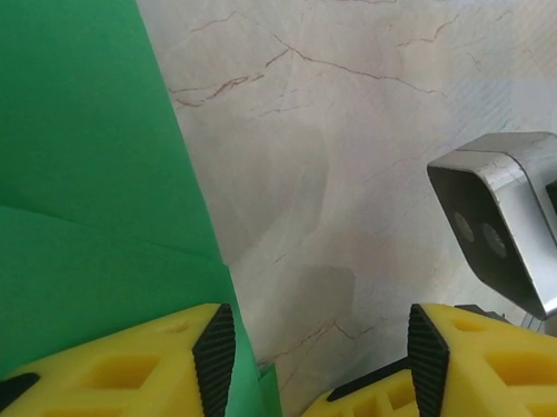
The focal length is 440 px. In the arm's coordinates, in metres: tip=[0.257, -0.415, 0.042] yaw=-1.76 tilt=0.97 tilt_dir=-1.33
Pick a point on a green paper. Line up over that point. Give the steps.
Green paper: pixel (73, 137)
Spot straight below the gripper: (239, 298)
Offset right in the picture ≈ -0.038 m
Offset up in the picture ≈ 0.041 m
Picture right, in the arm's axes = (cos(yaw), sin(yaw)) = (cos(-1.76), sin(-1.76)) = (-0.188, -0.982)
Picture up, in the arm's axes = (-sin(yaw), cos(yaw)) = (0.982, -0.188)
Move = offset right * picture right + offset up * picture up = -0.038 * (-0.188, -0.982) + 0.041 * (0.982, -0.188) = (0.047, 0.030) m
Goal = tip + move = (0.257, -0.415) + (0.047, 0.030) = (0.304, -0.385) m
Length of the move = sqrt(0.047^2 + 0.030^2) = 0.056 m
Lined up already (within 0.02 m)? 0.056 >= 0.02, so no
